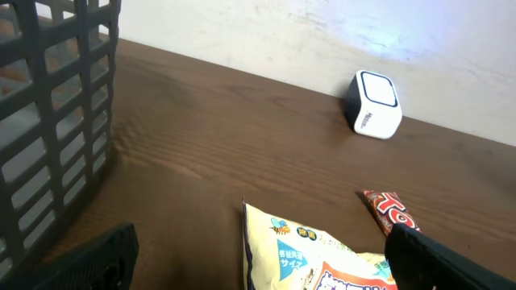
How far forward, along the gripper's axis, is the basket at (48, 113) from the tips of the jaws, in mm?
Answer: 62
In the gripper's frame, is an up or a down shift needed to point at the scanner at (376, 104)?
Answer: down
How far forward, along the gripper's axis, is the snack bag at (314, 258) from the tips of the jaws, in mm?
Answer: 75
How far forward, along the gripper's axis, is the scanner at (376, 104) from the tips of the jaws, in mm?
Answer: 389
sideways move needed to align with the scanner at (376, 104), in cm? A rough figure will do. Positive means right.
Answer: +21
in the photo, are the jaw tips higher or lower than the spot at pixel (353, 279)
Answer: higher
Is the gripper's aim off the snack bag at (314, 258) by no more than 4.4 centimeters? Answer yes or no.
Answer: no
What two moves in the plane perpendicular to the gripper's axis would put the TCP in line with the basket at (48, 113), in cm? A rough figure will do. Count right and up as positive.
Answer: -11, +3
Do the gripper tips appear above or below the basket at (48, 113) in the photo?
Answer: below
